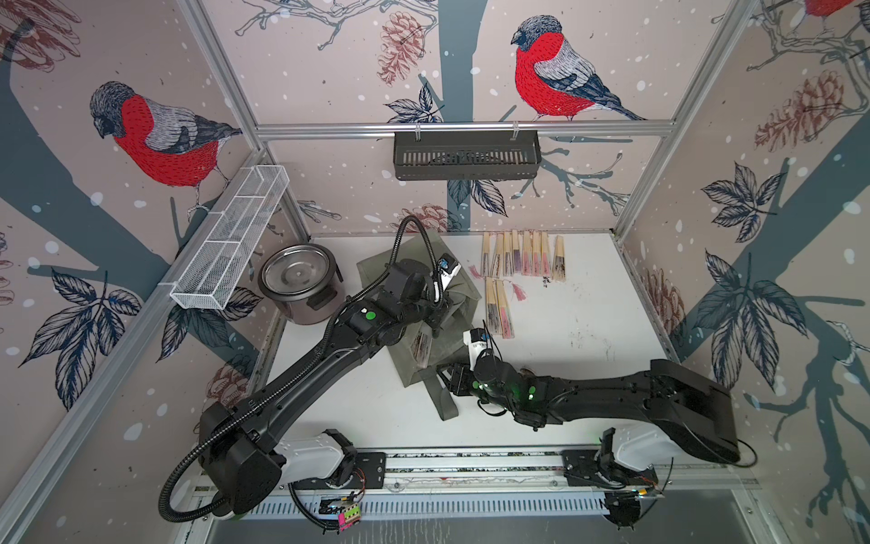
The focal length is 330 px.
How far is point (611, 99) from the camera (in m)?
0.910
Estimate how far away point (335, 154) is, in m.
1.036
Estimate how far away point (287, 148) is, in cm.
101.7
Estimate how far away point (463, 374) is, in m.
0.702
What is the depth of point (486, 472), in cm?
75.7
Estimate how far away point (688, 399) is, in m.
0.479
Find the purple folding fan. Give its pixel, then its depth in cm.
(515, 245), 118.8 cm
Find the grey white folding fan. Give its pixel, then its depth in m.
(559, 258), 1.148 m
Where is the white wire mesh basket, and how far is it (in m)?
(208, 279), 0.715 m
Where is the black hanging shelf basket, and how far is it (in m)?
(417, 155), 0.956 m
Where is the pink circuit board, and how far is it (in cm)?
(354, 510), 67.9 cm
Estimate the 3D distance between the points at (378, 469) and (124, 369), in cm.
51.9
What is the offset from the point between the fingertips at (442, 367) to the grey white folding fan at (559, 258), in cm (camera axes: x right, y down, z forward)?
40.6, -26.8, 34.8
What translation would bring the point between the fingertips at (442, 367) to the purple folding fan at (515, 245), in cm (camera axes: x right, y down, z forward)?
26.2, -31.6, 38.8
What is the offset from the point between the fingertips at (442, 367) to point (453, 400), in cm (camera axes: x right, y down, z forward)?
2.7, 9.8, 4.4
